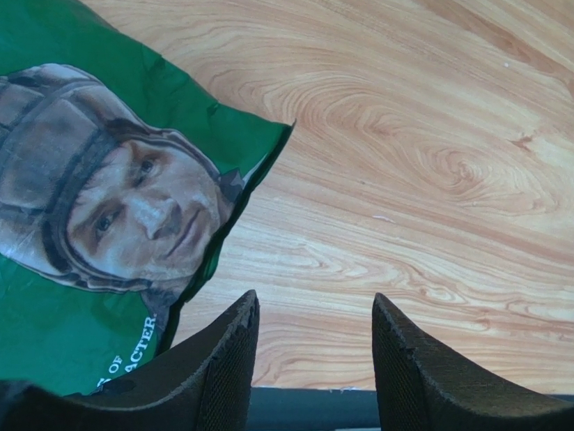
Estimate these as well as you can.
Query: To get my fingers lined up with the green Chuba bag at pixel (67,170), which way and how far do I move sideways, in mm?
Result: Maybe 84 mm to the left.
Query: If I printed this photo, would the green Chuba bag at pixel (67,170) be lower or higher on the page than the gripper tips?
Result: In the photo, the green Chuba bag at pixel (67,170) appears higher than the gripper tips.
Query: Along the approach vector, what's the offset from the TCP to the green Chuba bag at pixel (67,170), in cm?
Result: Looks like 3.5 cm.
